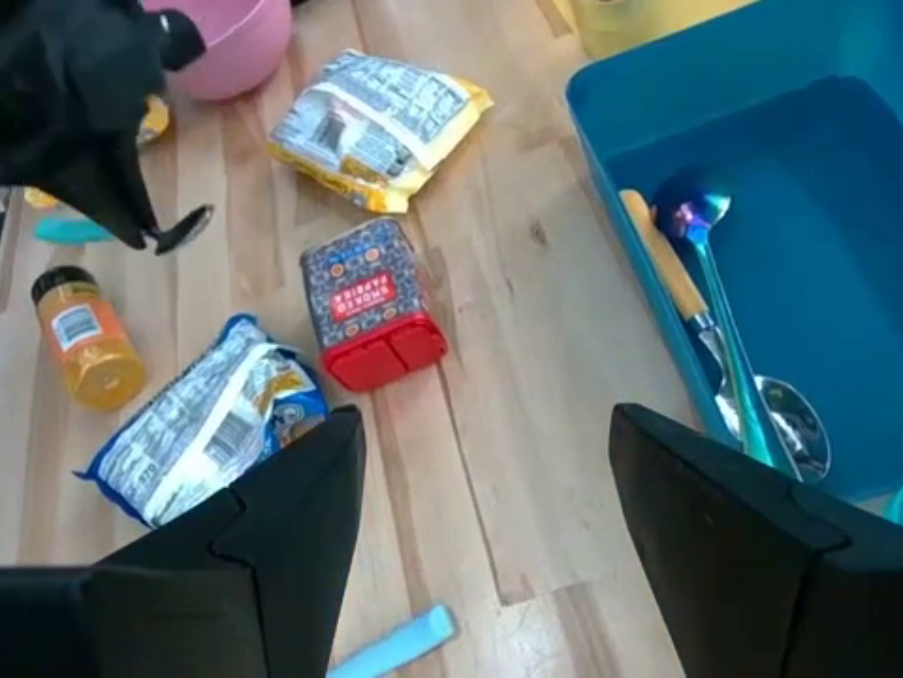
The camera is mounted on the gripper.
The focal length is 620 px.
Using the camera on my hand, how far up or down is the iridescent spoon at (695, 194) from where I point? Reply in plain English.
Moving 0.9 centimetres up aligns it.
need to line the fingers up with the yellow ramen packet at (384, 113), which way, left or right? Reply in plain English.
Looks like left.
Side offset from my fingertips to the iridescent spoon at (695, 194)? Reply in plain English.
13.1 centimetres right, more or less.
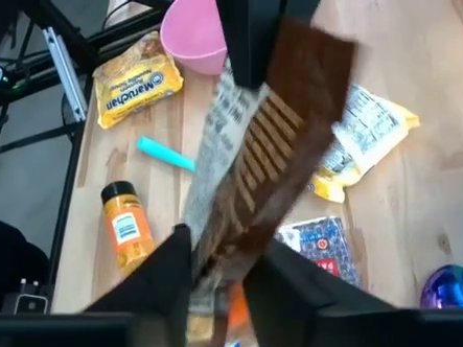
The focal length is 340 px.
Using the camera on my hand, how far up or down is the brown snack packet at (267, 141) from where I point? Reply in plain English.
Moving 3.8 centimetres up aligns it.
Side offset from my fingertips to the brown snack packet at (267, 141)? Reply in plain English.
0.7 centimetres right, more or less.
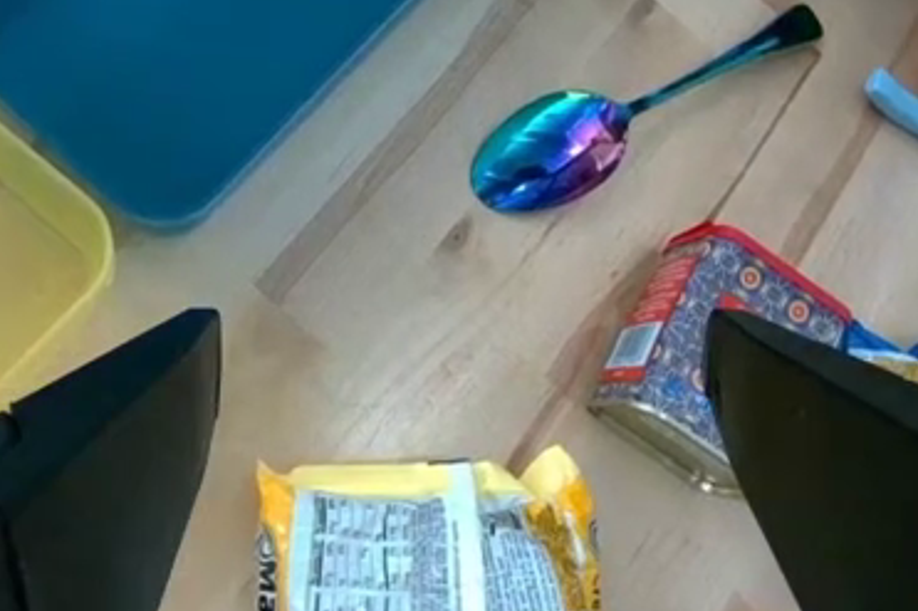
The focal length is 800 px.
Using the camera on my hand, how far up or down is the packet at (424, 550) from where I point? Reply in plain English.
Moving 13.5 centimetres down aligns it.
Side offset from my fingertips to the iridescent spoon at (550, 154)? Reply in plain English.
5.1 centimetres right, more or less.
